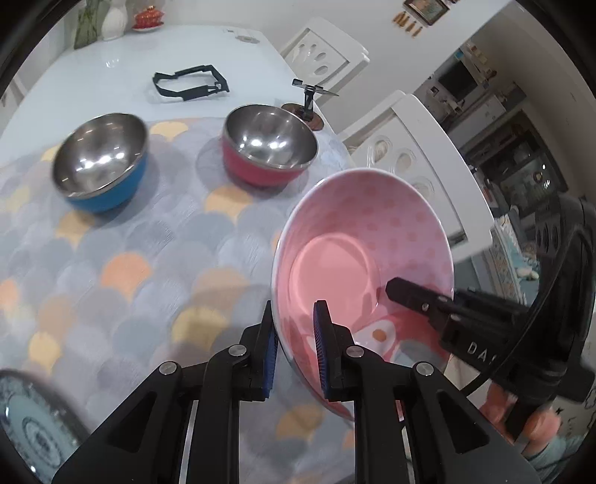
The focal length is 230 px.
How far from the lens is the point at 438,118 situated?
11.332 feet

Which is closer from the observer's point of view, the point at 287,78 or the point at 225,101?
the point at 225,101

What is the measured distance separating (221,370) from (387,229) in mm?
147

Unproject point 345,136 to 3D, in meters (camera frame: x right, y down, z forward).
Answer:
(0.116, -0.262, 0.482)

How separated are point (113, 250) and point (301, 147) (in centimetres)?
25.4

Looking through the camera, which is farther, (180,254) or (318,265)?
(180,254)

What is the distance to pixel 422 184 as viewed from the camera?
38.0 centimetres

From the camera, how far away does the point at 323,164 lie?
1.156 feet

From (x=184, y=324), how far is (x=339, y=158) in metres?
0.344

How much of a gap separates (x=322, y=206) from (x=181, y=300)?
0.158m

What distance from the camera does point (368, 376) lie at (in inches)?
2.49

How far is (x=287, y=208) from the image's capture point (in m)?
0.289

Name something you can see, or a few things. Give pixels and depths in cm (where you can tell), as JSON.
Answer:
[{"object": "pink dotted bowl", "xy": [369, 238], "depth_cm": 17.4}, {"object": "blue-and-white patterned plate", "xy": [25, 432]}, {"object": "black strap", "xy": [190, 83], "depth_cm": 32.8}]

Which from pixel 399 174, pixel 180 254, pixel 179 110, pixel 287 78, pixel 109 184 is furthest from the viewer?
pixel 287 78

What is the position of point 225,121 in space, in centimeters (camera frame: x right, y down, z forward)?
(-7.9, -14.2, 22.2)

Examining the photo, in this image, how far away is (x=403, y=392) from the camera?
61 millimetres

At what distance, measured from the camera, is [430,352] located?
0.128m

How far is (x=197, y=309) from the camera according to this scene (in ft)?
0.660
